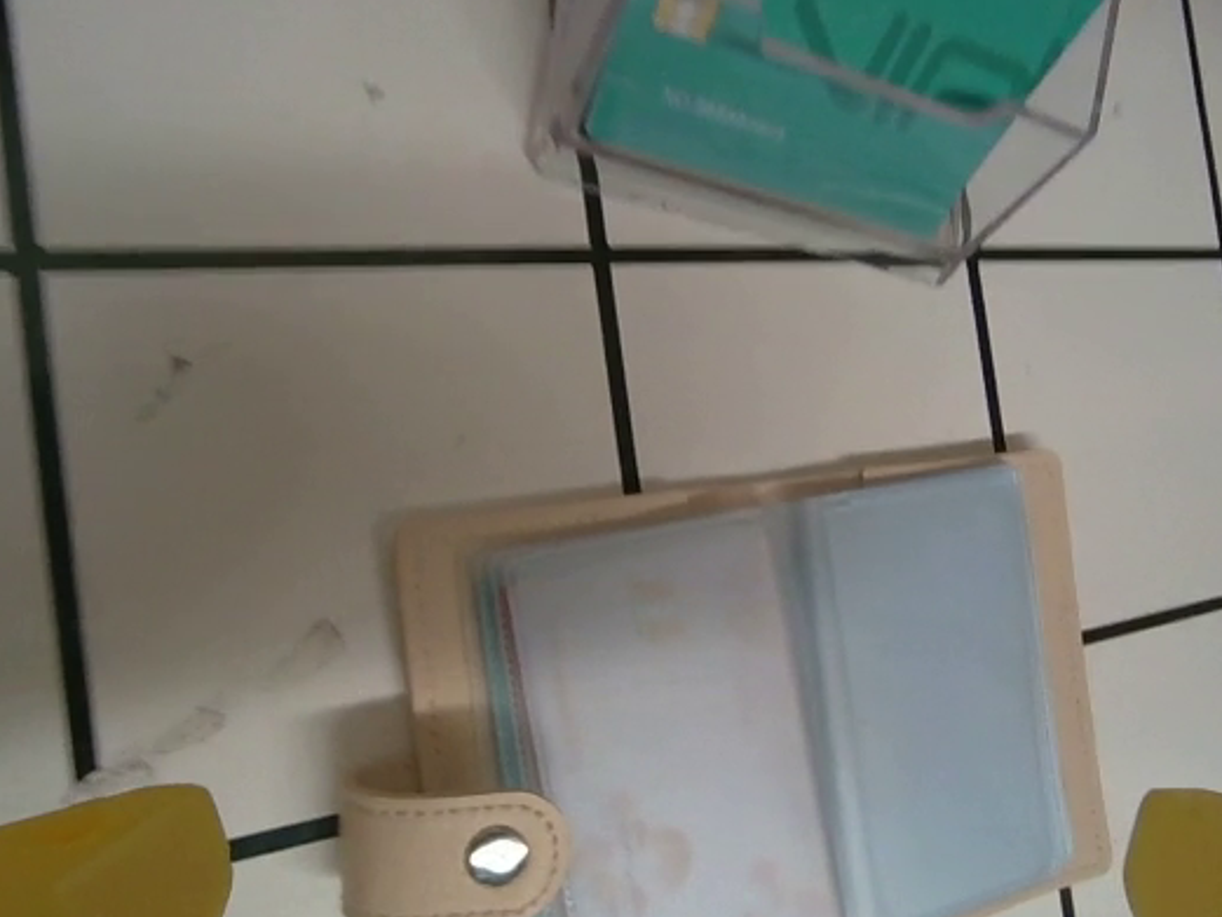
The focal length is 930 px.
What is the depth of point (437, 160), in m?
0.176
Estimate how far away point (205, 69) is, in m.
0.160
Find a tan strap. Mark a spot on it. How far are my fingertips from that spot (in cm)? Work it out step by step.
Where the fingertips would meet: pixel (678, 831), depth ≈ 9.4 cm
Tan strap: pixel (411, 840), depth ≈ 14.0 cm
Forward = object depth − fingertip depth = 14.0 − 9.4 = 4.6 cm
Right of the fingertips ≈ -4.0 cm
Down from the fingertips ≈ 1.8 cm
Straight-line distance = √(forward² + right² + down²) = √(4.6² + (-4.0)² + 1.8²) = 6.4 cm
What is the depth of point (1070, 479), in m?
0.238
